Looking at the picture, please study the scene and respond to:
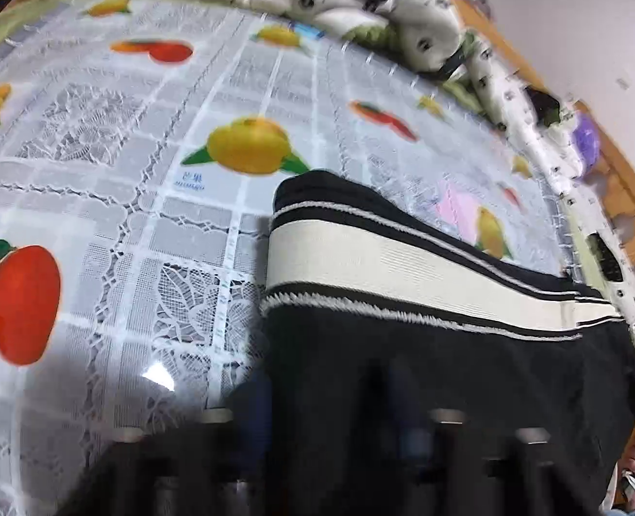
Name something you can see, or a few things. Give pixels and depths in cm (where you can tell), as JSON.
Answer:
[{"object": "cream-striped waistband", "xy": [382, 267], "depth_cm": 12.8}, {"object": "fruit-print lace cloth", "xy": [91, 189]}]

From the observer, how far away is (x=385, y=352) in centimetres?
11.7

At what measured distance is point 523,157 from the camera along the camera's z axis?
1.644 feet

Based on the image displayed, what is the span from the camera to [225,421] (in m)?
0.073

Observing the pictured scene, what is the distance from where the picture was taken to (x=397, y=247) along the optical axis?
0.137 metres

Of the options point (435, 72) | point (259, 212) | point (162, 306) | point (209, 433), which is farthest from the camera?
point (435, 72)

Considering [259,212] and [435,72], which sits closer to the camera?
[259,212]

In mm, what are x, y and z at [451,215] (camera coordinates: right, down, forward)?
(121, -40, 252)

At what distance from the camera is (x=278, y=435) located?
0.279 ft

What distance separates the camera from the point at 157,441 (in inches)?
2.39

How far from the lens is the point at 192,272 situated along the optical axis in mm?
124

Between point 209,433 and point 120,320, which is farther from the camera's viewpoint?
point 120,320

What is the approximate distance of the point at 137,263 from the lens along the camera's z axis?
11.4 centimetres

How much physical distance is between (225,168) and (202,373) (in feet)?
0.371

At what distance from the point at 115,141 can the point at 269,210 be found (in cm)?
10.7

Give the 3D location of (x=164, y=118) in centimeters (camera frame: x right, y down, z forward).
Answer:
(-10.0, -9.3, 16.3)

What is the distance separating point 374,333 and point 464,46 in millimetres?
645

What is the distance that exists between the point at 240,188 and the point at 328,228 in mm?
67
